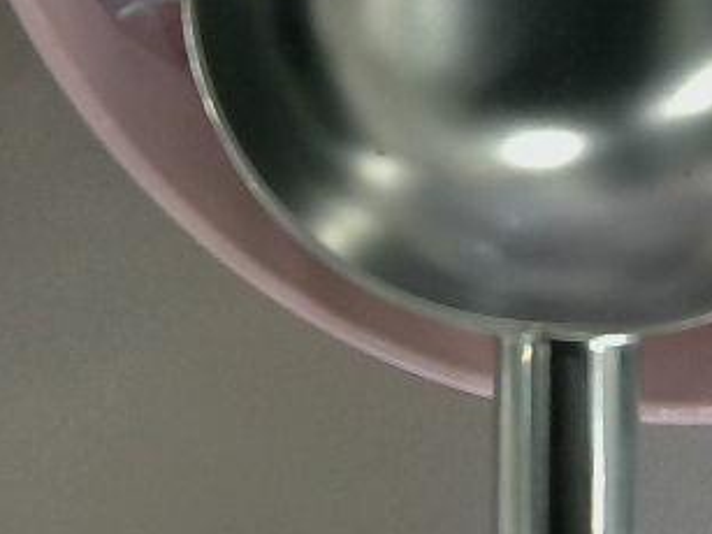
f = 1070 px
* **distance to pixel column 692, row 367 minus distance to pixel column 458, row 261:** 3.1 cm
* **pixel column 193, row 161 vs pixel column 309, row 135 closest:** pixel column 309, row 135
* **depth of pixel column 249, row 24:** 13.8 cm
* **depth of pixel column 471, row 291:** 12.7 cm
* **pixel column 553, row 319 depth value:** 12.6 cm
